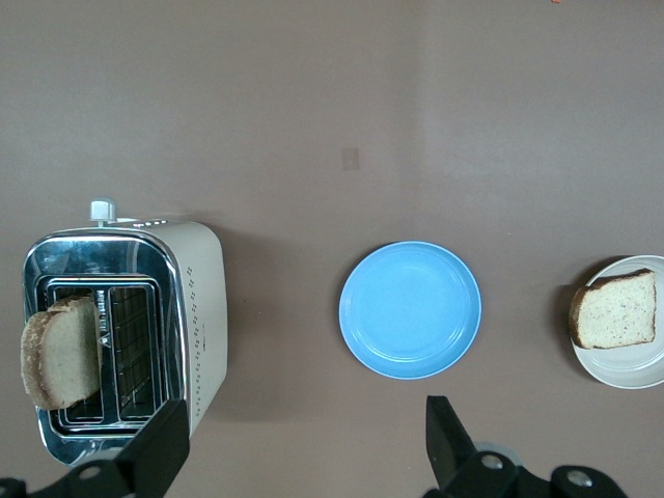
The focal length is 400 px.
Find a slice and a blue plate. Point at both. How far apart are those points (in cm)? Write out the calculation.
Slice: at (612, 313), depth ≈ 55.3 cm
Blue plate: at (411, 305), depth ≈ 57.2 cm
Gap across the image ≈ 27.7 cm
Depth gap = 57.2 − 55.3 = 1.9 cm
Distance = √(gap across the image² + depth gap²) = √(27.7² + 1.9²) = 27.8 cm
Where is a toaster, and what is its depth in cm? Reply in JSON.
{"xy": [150, 274], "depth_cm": 38.0}
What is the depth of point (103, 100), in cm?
52.9
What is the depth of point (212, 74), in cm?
52.8
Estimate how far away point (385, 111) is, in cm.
54.0
